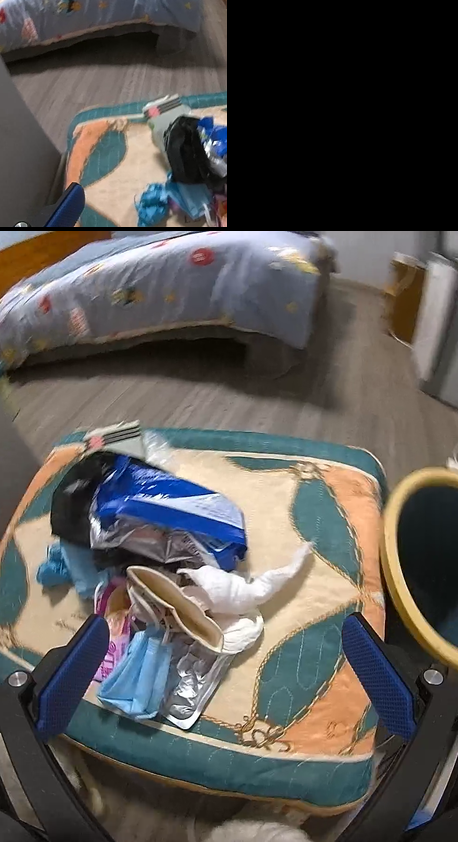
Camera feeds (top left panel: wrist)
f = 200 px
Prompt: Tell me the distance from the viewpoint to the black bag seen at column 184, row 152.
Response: 10.0 inches

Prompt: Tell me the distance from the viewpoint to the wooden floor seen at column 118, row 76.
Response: 38.2 inches

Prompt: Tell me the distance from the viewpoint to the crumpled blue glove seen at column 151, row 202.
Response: 11.1 inches

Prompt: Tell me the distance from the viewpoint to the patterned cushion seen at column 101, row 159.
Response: 15.3 inches

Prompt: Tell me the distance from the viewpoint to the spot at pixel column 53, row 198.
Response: 20.9 inches

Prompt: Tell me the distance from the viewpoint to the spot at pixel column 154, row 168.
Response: 13.7 inches

